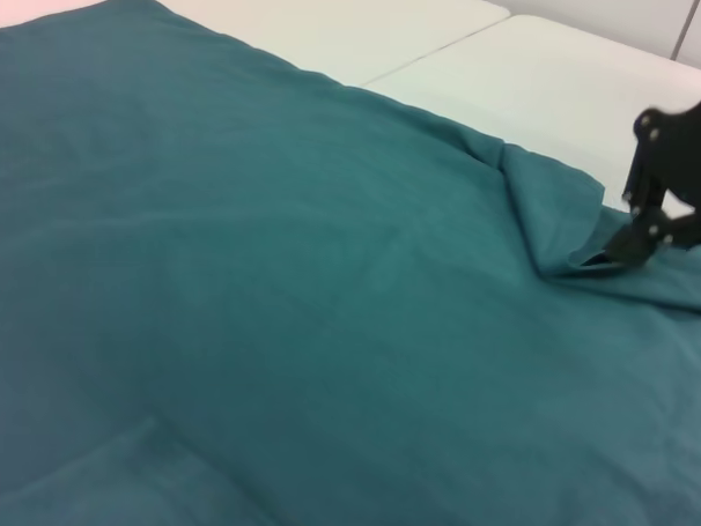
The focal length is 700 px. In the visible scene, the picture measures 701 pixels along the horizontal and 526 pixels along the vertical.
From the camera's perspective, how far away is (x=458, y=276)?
42.0 cm

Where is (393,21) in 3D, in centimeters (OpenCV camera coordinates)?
(4.7, -26.2, 77.0)

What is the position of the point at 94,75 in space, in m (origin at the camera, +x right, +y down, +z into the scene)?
(-0.209, -0.153, 0.582)

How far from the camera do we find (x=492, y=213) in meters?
0.48

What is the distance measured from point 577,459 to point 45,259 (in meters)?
0.30

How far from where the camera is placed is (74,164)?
472mm

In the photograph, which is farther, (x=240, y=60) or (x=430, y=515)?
(x=240, y=60)

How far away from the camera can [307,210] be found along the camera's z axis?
457mm

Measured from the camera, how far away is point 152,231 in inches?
16.68

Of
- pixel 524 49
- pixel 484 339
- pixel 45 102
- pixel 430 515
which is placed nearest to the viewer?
pixel 430 515

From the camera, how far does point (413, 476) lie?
304 millimetres

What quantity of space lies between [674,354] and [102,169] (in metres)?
0.37

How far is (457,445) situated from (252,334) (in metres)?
0.12

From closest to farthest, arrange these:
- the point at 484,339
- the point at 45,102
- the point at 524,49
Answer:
the point at 484,339 → the point at 45,102 → the point at 524,49

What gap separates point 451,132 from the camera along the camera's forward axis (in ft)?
1.82

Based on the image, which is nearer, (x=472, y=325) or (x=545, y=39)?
(x=472, y=325)

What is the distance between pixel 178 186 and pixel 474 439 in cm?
25.7

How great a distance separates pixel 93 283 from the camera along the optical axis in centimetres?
38.1

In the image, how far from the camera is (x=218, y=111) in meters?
0.56

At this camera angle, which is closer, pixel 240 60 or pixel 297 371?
pixel 297 371

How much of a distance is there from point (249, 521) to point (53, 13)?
58.1 cm

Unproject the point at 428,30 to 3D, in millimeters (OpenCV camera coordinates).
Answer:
(83, -248, 758)

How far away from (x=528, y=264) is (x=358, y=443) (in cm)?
18.0
